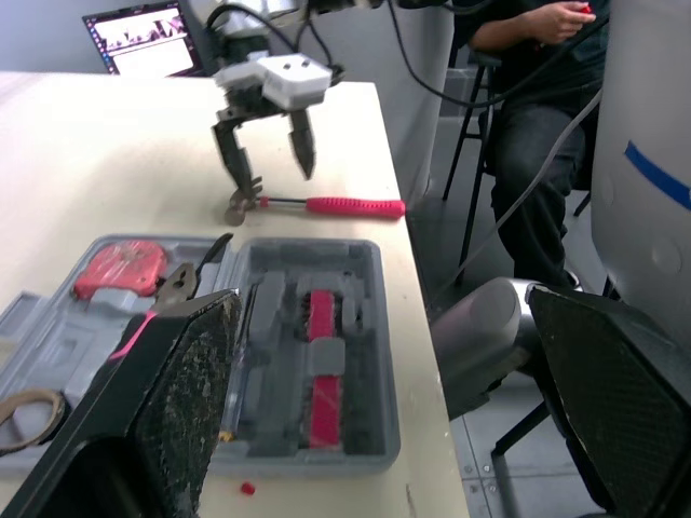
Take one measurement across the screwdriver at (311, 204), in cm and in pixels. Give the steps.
Real span ≈ 14.5 cm
Opposite edges: (259, 202), (404, 210)
Apparent span = √((404 − 259)² + (210 − 202)²) = 145 px
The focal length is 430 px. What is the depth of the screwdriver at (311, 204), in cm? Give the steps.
Depth = focal length × real span / apparent span = 430 × 14.5 / 145 = 43.0 cm
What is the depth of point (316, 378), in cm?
26.0
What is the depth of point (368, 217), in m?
0.42
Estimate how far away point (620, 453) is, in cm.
7.1
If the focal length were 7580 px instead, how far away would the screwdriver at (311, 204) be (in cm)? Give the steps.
Depth = focal length × real span / apparent span = 7580 × 14.5 / 145 = 758.0 cm
